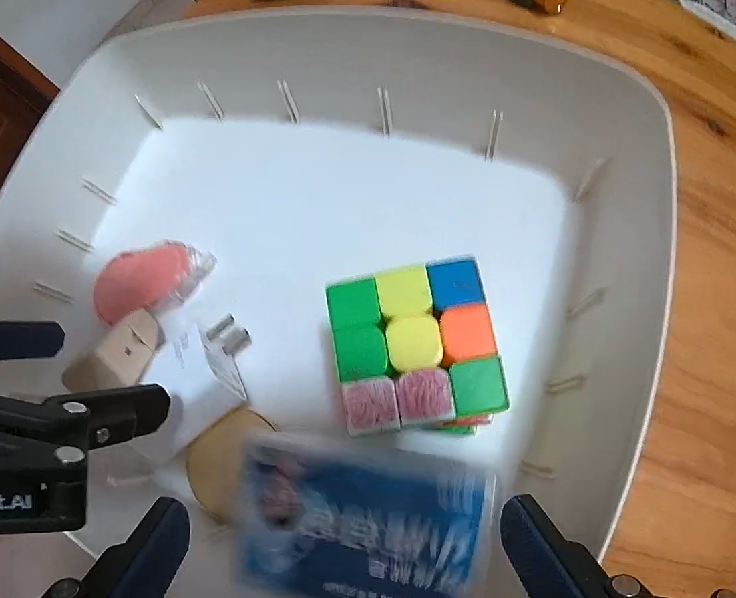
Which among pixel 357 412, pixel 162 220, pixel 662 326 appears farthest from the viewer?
pixel 162 220

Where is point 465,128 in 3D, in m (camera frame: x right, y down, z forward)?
(0.051, -0.091, 0.201)

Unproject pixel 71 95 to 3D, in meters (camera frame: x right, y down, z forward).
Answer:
(-0.176, -0.140, 0.184)

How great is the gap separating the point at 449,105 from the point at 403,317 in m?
0.12

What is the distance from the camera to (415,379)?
128 mm

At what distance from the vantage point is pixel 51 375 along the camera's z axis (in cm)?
21.2

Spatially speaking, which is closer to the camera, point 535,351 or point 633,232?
point 633,232

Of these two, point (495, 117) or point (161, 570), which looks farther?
point (495, 117)

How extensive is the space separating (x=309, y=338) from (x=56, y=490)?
0.14m

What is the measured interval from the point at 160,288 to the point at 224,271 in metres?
0.04

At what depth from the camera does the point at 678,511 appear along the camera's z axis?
142 millimetres

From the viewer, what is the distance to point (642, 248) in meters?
0.12

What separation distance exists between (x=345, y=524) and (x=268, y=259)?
136 mm

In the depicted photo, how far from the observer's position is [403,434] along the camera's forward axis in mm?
172

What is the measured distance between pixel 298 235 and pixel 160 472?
0.14m

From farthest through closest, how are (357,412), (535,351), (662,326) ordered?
(535,351) > (357,412) > (662,326)

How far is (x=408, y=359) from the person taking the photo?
0.430 feet

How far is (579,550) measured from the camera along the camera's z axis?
71mm

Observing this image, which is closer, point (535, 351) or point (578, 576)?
point (578, 576)

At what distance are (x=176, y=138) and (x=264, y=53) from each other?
10.2cm

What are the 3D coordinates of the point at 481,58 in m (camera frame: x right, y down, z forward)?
(0.050, -0.108, 0.155)

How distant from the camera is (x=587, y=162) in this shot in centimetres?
17.9

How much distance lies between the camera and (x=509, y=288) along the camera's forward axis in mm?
188
